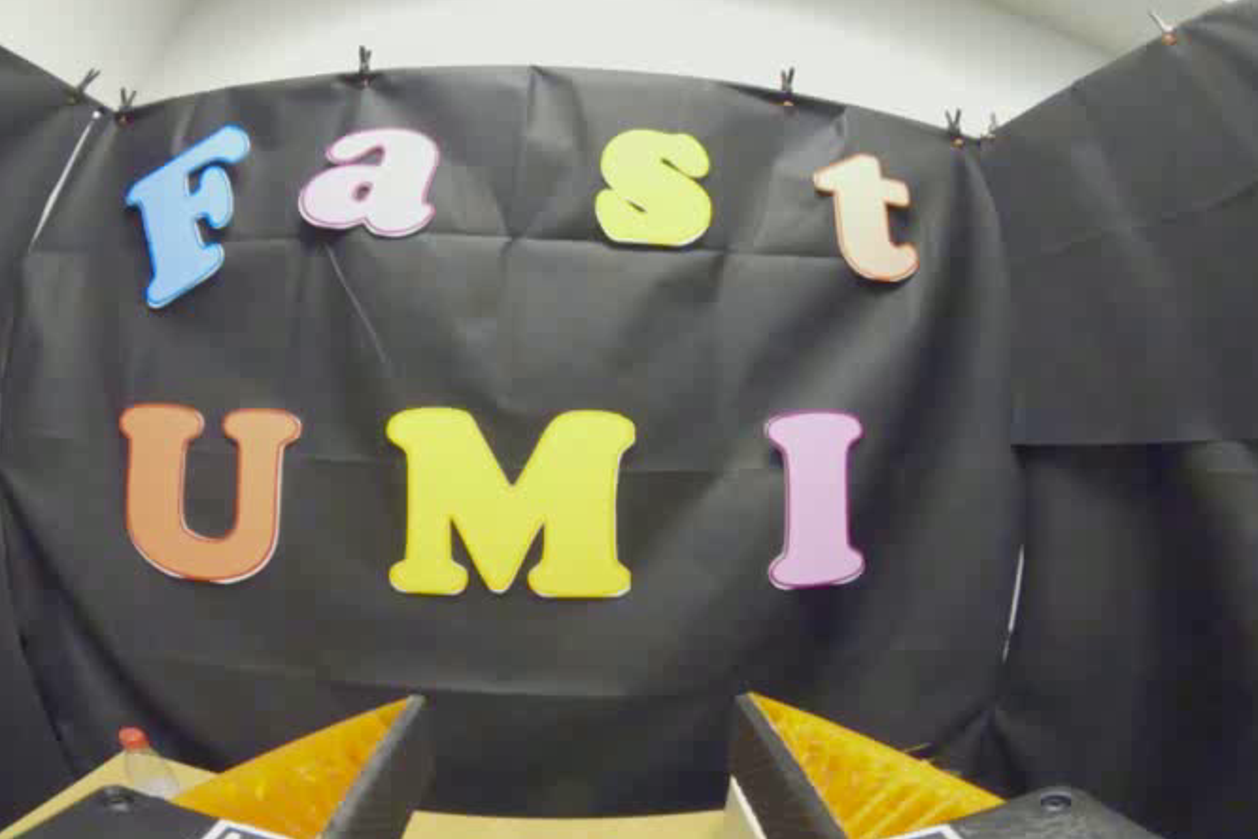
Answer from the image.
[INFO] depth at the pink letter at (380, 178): 90.1 centimetres
